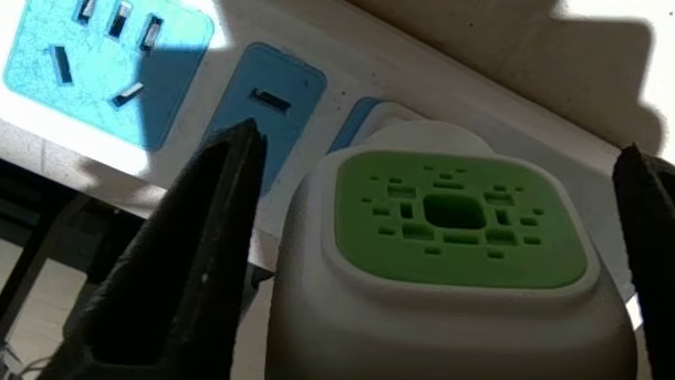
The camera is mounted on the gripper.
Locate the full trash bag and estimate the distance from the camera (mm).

not in this picture

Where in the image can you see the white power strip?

91,41

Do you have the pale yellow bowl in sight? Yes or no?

no

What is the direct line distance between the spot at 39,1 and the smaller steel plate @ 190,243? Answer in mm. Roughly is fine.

no smaller steel plate in view

